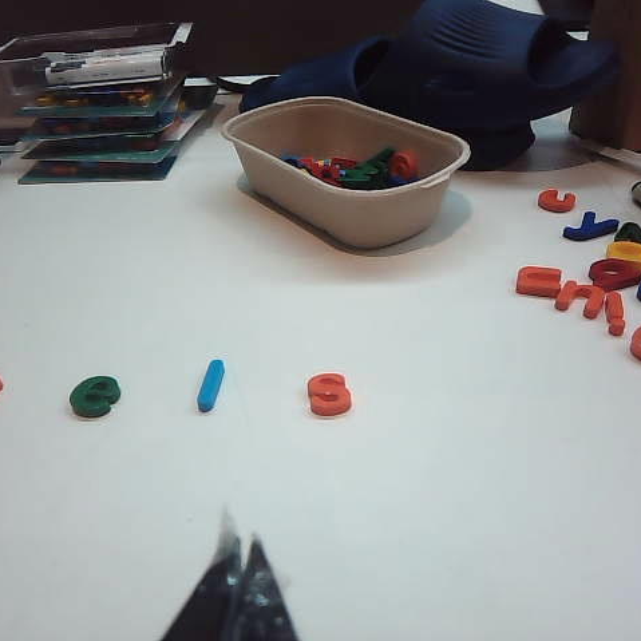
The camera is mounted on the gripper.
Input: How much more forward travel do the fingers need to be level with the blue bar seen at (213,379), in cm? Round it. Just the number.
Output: 18
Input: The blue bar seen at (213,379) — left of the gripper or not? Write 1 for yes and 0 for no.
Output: 1
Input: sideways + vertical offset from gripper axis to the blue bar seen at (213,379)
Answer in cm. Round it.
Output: left: 4, then down: 10
